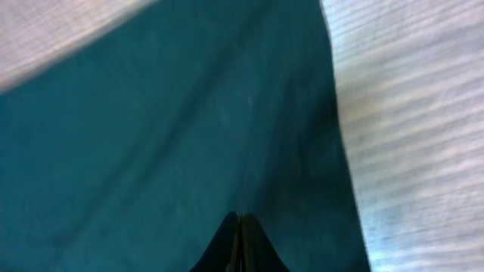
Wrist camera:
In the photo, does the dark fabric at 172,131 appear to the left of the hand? Yes
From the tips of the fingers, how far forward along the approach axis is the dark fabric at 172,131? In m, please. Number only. 0.093
